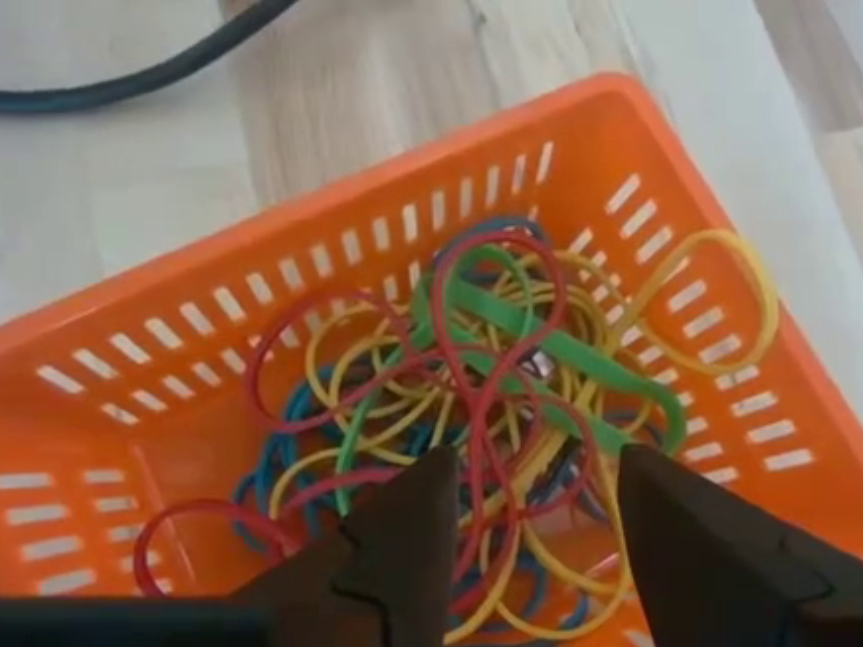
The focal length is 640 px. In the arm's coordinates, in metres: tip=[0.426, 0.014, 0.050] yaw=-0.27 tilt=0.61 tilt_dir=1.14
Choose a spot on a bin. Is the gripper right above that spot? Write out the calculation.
Bin: pixel (80, 394)
Spot straight below the gripper: (509, 480)
Offset right in the image ≈ -0.091 m
Offset up in the image ≈ 0.016 m
Image right, in the arm's axes = (cos(yaw), sin(yaw)) = (cos(-0.27), sin(-0.27)) = (0.964, -0.267)
Image up, in the arm's axes = (-sin(yaw), cos(yaw)) = (0.267, 0.964)
Move = offset right · image right + offset up · image up = -0.091 · (0.964, -0.267) + 0.016 · (0.267, 0.964) = (-0.083, 0.040) m
Goal = tip + move = (0.426, 0.014) + (-0.083, 0.040) = (0.343, 0.054) m
Length of the move = √((-0.083)² + 0.040²) = 0.092 m
Lined up (within 0.02 m)? 0.092 ≥ 0.02, so no
